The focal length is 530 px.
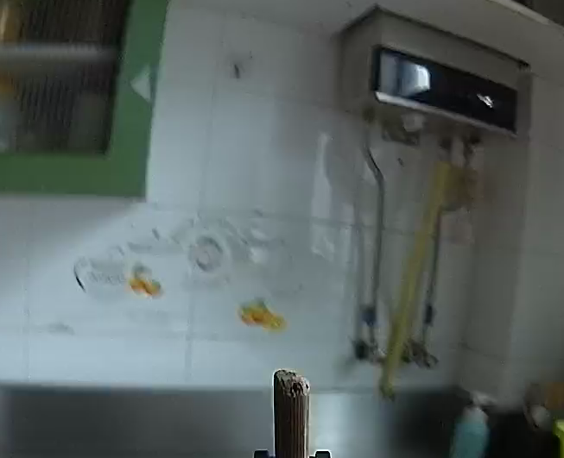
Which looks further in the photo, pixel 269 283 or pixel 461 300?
pixel 461 300

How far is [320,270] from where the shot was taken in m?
1.116

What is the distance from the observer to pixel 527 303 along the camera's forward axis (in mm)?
1091

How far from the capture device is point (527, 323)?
3.588 ft

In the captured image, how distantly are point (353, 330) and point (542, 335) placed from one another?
17.63 inches

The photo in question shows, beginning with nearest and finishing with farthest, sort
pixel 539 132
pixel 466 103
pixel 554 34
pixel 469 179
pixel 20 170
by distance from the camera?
pixel 20 170 → pixel 554 34 → pixel 466 103 → pixel 539 132 → pixel 469 179

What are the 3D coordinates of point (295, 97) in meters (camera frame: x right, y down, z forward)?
(0.027, -0.277, 1.090)

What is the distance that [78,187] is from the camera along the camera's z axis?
2.191 feet

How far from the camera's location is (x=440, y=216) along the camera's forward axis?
1167 millimetres

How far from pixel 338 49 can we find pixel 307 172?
0.939 ft

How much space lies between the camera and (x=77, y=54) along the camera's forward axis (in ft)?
2.262

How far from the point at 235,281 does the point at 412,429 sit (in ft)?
1.800

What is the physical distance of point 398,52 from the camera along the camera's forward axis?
3.107 feet

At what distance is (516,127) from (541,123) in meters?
0.112

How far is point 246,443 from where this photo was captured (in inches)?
41.21

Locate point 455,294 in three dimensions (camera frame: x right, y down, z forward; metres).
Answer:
(0.406, 0.145, 1.198)

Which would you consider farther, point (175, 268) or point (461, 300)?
point (461, 300)

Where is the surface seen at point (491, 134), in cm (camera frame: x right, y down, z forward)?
(43.4, -21.4, 105.8)

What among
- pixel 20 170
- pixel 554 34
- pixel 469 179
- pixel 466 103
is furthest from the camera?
pixel 469 179

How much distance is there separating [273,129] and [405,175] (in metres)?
0.313

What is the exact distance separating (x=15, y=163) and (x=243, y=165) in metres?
0.502

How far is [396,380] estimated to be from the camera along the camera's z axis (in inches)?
45.93

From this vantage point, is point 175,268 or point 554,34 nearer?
point 554,34
